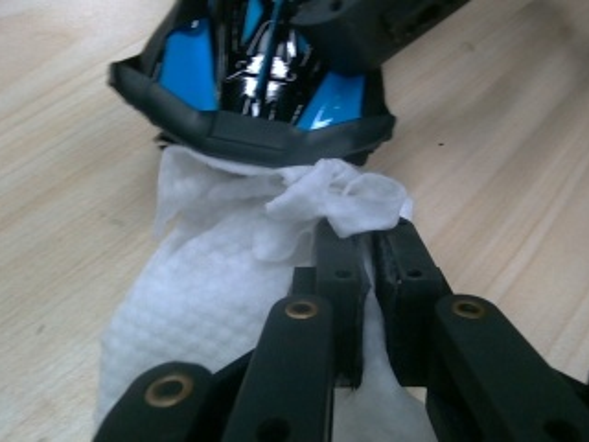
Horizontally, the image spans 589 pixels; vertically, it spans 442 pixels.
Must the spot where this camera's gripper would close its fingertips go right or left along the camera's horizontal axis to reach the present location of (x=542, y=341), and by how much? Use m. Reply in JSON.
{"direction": "right", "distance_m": 0.054}

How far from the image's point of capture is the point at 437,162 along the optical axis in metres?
0.13

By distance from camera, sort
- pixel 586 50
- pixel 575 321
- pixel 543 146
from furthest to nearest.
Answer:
pixel 586 50, pixel 543 146, pixel 575 321

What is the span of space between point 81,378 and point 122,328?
19 millimetres

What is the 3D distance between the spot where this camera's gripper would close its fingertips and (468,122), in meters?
0.07

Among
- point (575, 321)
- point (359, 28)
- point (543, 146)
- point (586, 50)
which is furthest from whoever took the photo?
point (586, 50)

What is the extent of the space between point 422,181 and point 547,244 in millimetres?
46

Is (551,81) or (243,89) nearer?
(243,89)

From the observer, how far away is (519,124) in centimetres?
14.5

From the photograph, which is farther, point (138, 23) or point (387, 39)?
point (138, 23)

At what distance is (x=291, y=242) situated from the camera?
9.5 centimetres

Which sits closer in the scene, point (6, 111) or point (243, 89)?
point (243, 89)

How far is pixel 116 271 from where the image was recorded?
110 mm

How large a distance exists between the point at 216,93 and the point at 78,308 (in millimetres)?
65

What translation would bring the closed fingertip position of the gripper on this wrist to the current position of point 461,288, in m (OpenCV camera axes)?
(0.032, 0.013, 0.003)

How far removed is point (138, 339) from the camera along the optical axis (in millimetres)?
90

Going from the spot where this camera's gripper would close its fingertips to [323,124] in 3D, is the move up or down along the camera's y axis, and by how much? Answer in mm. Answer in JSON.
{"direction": "up", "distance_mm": 32}

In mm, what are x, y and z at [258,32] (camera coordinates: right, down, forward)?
(-10, -52, 110)

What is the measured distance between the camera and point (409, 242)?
0.275 feet

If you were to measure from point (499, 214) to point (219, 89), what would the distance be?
0.10 m

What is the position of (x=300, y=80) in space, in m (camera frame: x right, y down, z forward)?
(0.002, -0.037, 0.106)

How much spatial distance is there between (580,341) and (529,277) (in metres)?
0.02

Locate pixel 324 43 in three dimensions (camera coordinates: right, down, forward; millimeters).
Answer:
(7, -43, 95)

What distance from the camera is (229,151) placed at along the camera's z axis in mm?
92

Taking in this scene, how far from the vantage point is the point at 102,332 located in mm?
99

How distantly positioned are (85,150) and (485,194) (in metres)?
0.13

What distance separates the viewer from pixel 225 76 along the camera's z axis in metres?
0.11
